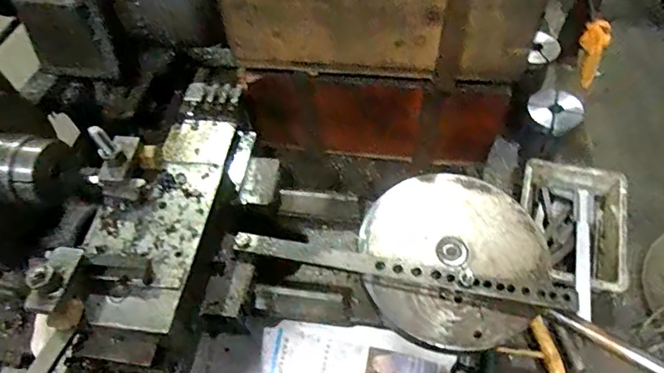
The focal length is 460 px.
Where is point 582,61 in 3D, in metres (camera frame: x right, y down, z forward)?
(0.439, -0.219, 0.810)

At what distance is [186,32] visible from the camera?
0.70 m

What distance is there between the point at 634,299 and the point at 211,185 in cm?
125.8

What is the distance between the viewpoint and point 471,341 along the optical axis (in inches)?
16.69

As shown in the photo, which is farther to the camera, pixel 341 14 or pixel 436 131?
pixel 436 131

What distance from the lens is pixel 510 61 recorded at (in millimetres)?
519

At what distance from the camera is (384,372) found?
516 mm

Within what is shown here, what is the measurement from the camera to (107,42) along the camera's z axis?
657mm

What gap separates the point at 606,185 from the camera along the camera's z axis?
0.63 meters

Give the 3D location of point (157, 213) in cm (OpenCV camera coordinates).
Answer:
(-17.1, 2.7, 45.4)

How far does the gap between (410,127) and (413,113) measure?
32 millimetres

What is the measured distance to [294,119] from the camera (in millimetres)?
747

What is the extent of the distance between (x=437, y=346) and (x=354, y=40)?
1.142 ft

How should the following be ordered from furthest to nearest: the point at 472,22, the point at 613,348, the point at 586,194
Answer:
the point at 586,194 → the point at 472,22 → the point at 613,348

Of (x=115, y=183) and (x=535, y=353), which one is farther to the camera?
(x=535, y=353)

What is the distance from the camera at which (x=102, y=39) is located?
0.65 metres

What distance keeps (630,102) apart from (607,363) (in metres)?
1.51

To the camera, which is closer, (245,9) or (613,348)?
(613,348)

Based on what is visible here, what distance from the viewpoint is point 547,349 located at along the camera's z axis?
526 mm

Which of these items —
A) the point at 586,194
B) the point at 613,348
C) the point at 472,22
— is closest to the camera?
the point at 613,348

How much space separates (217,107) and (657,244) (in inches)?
53.65

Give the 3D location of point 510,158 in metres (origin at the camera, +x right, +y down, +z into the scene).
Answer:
(0.274, -0.043, 0.707)

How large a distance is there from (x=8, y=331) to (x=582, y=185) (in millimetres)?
803
